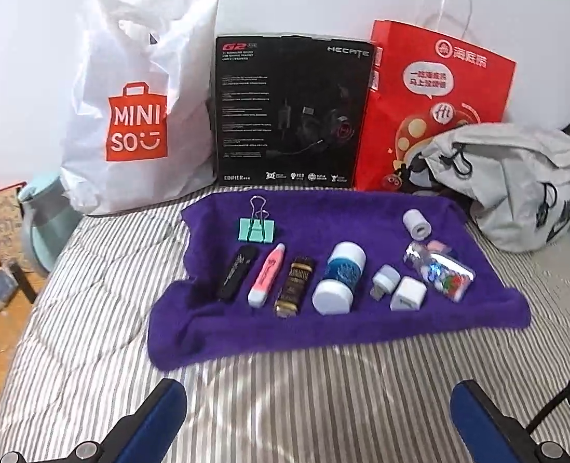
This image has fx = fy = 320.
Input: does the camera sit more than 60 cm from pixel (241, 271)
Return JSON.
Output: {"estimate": false}
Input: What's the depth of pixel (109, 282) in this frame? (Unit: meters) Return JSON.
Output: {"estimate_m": 0.335}
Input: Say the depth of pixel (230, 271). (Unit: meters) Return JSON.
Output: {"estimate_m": 0.327}
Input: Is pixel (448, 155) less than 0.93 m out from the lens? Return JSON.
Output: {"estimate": true}
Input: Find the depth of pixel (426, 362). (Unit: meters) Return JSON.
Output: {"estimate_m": 0.255}
